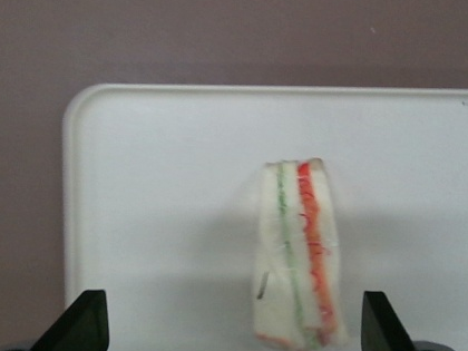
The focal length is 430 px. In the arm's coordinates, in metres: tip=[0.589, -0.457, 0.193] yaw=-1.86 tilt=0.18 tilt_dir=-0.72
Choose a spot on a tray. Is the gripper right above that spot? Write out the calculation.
Tray: at (429, 166)
Spot straight below the gripper: (237, 223)
Offset right in the image ≈ 0.161 m
Offset up in the image ≈ 0.043 m
Image right, in the arm's axes = (cos(yaw), sin(yaw)) = (cos(-1.86), sin(-1.86)) = (-0.285, -0.958)
Image up, in the arm's axes = (-sin(yaw), cos(yaw)) = (0.958, -0.285)
Move = offset right × image right + offset up × image up = 0.161 × (-0.285, -0.958) + 0.043 × (0.958, -0.285) = (-0.005, -0.166) m
Goal = tip + move = (0.589, -0.457) + (-0.005, -0.166) = (0.584, -0.623) m
Length of the move = √((-0.005)² + (-0.166)²) = 0.166 m
Lined up (within 0.02 m)? 0.166 ≥ 0.02, so no
